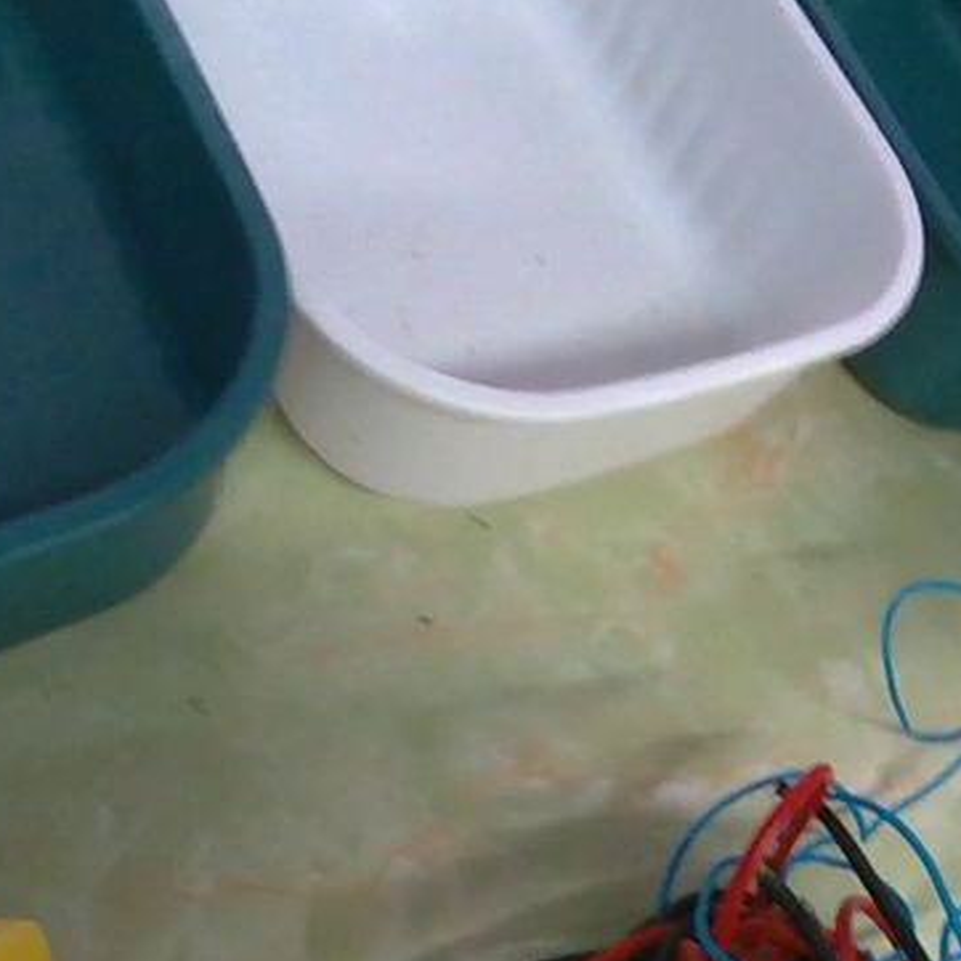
To put the teal tray at [3, 290] dead centre, is aiming the camera a bit more to the left the correct fix?
Answer:
Yes
With pixel x increasing to the right, is the teal tray at [3, 290]'s x-coordinate minus the image centre's x negative or positive?
Answer:
Negative
